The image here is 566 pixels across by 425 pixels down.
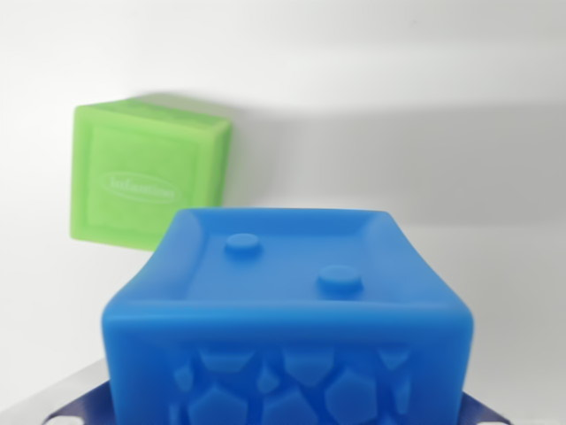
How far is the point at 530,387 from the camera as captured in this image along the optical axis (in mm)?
269

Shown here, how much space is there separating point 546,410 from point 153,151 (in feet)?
0.891

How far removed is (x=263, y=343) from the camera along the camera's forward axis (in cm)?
7.1

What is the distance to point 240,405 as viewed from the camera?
7.5 centimetres

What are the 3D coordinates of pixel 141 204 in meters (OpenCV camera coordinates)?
(-0.061, -0.004, 0.185)

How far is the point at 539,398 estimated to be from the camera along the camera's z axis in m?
0.271

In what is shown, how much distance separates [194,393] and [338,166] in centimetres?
17.2

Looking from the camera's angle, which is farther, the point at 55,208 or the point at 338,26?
the point at 55,208

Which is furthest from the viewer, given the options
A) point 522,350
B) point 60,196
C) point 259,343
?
point 522,350

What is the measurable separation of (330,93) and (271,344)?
0.172 metres

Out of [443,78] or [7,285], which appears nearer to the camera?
[443,78]

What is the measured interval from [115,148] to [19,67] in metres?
0.088

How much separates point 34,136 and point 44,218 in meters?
0.043

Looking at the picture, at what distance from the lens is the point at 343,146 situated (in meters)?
0.229

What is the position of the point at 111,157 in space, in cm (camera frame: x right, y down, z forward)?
(-7.1, -2.3, 18.0)

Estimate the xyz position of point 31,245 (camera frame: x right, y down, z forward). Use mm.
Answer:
(-141, 17, 246)

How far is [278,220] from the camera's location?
105 mm

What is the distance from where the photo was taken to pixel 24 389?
272 millimetres

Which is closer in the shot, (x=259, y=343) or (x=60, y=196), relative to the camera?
(x=259, y=343)

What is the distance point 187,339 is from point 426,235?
194mm

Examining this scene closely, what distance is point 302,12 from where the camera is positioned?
21.2 cm

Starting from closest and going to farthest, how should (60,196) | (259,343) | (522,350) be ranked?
1. (259,343)
2. (60,196)
3. (522,350)

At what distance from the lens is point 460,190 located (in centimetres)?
23.5
